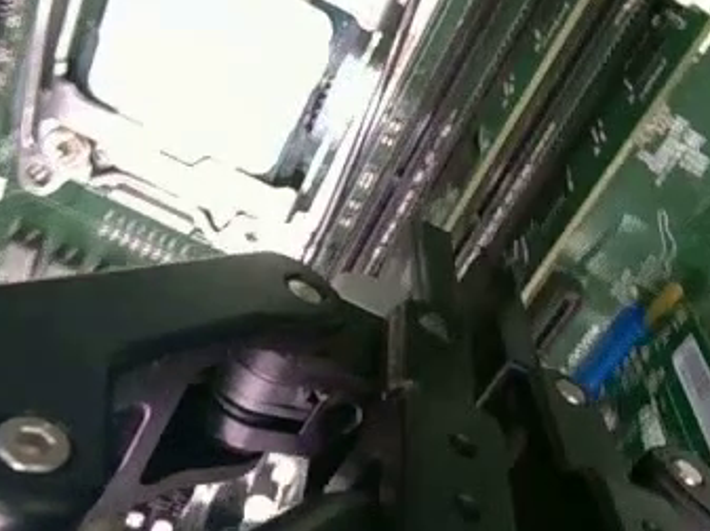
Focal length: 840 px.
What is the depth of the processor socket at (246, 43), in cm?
17.5
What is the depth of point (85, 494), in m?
0.068
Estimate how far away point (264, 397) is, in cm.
10.9
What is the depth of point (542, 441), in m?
0.113
